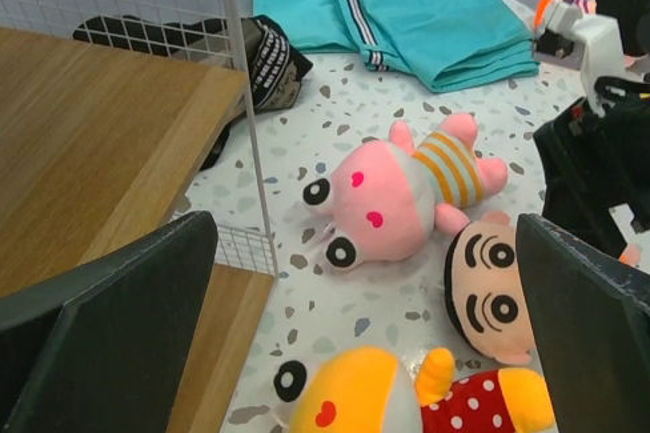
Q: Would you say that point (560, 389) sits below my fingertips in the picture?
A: Yep.
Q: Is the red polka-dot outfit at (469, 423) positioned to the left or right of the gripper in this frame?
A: Looks like right.
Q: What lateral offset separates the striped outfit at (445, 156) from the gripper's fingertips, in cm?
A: That's 6.2 centimetres right.
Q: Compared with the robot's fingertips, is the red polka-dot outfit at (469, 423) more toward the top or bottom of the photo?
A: The red polka-dot outfit at (469, 423) is closer to the bottom edge than the robot's fingertips.
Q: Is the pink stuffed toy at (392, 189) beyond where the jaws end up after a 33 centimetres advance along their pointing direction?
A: Nope
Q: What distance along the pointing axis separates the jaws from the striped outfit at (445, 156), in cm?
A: Close to 25.4 centimetres.
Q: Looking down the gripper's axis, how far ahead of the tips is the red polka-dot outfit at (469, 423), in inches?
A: That'd be 0.4 inches.
